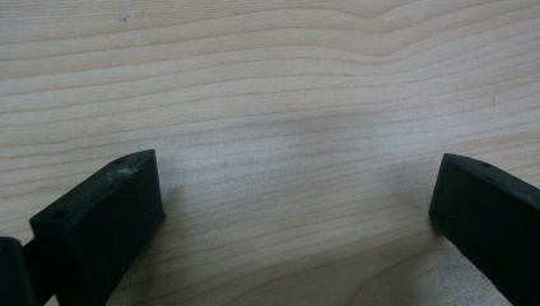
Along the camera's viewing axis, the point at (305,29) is 14 centimetres out.
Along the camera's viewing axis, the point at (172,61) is 13 centimetres out.
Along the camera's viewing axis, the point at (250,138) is 11 centimetres out.
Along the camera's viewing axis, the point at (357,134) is 11 centimetres out.
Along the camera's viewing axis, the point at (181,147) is 11 centimetres out.
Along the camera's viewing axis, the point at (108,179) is 7 centimetres out.
